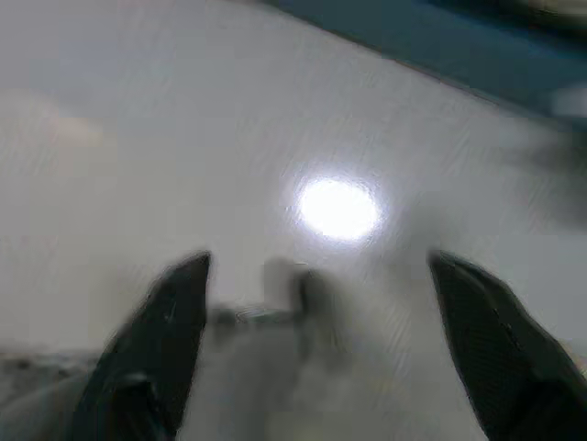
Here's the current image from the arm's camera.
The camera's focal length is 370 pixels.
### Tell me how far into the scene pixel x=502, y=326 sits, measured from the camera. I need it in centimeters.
8

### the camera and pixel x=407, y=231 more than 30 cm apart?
Yes

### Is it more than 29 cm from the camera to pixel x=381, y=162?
Yes

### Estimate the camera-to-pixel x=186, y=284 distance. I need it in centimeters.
9

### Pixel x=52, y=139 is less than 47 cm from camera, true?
No

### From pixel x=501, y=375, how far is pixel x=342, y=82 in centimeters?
67

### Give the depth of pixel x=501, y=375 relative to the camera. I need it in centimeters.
8

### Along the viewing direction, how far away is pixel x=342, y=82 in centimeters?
68

